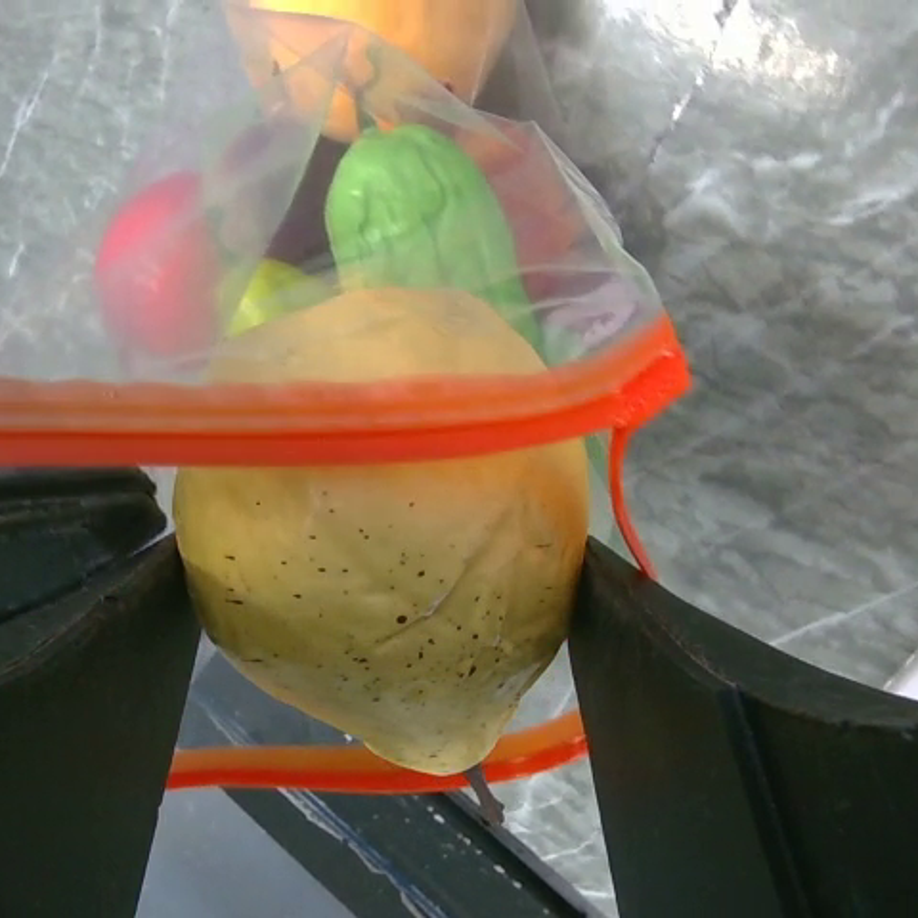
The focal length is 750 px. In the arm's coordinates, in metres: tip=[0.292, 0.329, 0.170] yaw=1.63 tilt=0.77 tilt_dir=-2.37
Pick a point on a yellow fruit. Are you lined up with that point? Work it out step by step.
Yellow fruit: pixel (391, 597)
Where the gripper would land if lowered vertically: (381, 548)
Error right in the picture ~ 0.024 m
Error up in the picture ~ 0.011 m (measured parallel to the ground, though from here the point appears below the landing spot)
Picture right, in the arm's axes = (cos(yaw), sin(yaw)) = (cos(1.63), sin(1.63)) = (-0.059, 0.998)
Picture up, in the arm's axes = (-sin(yaw), cos(yaw)) = (-0.998, -0.059)
Move = error right * picture right + error up * picture up = 0.024 * (-0.059, 0.998) + 0.011 * (-0.998, -0.059) = (-0.012, 0.023) m
Goal = tip + move = (0.292, 0.329) + (-0.012, 0.023) = (0.280, 0.352) m
Distance to move = sqrt((-0.012)**2 + 0.023**2) = 0.026 m
Lined up (within 0.02 m)? 0.026 >= 0.02, so no
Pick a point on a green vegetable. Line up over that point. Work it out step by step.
Green vegetable: pixel (417, 220)
Where the gripper would land if lowered vertically: (381, 548)
Error right in the picture ~ -0.026 m (measured parallel to the ground, though from here the point appears right of the landing spot)
Error up in the picture ~ 0.061 m
Picture right, in the arm's axes = (cos(yaw), sin(yaw)) = (cos(1.63), sin(1.63)) = (-0.059, 0.998)
Picture up, in the arm's axes = (-sin(yaw), cos(yaw)) = (-0.998, -0.059)
Move = error right * picture right + error up * picture up = -0.026 * (-0.059, 0.998) + 0.061 * (-0.998, -0.059) = (-0.059, -0.030) m
Goal = tip + move = (0.292, 0.329) + (-0.059, -0.030) = (0.233, 0.299) m
Distance to move = sqrt((-0.059)**2 + (-0.030)**2) = 0.066 m
Already lined up (within 0.02 m)? 0.066 >= 0.02, so no
